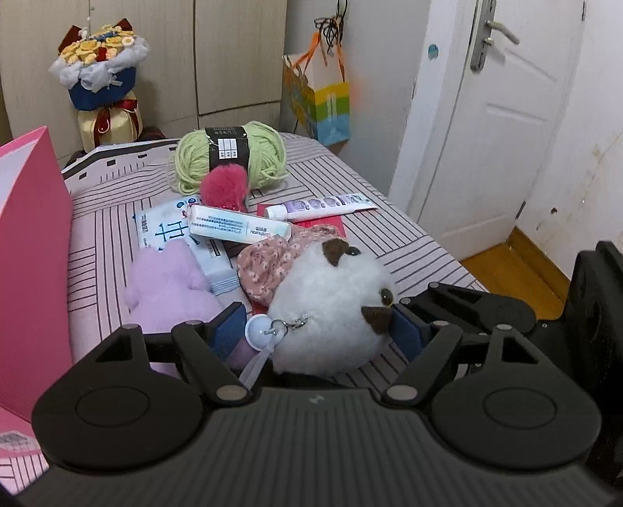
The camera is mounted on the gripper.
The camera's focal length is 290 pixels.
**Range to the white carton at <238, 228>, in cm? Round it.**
It's about 21cm away.

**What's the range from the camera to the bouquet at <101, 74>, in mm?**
About 452mm.

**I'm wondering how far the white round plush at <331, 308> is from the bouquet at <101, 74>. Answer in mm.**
Around 721mm, point to point.

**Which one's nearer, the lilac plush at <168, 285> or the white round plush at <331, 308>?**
It's the white round plush.

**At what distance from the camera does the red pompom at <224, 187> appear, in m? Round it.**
Somewhere near 0.24m.

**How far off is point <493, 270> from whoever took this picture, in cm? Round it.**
117cm, roughly.

